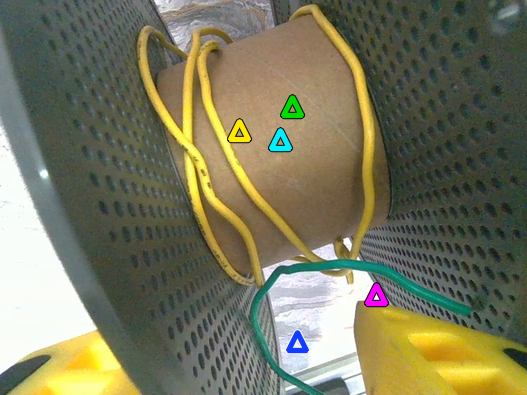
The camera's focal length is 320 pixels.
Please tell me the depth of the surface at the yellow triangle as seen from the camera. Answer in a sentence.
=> The estimated depth of the surface at the yellow triangle from the camera is 11.4 cm.
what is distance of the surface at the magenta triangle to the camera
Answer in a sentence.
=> The range from the camera to the surface at the magenta triangle is 29.7 cm.
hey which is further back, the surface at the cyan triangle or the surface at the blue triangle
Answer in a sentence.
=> Between the surface at the blue triangle and the surface at the cyan triangle, the one that lies farther from the camera is the surface at the blue triangle.
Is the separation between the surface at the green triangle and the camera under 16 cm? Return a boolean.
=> True
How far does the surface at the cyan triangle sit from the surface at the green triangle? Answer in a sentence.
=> distance from the surface at the green triangle to the surface at the cyan triangle is roughly 1.2 cm
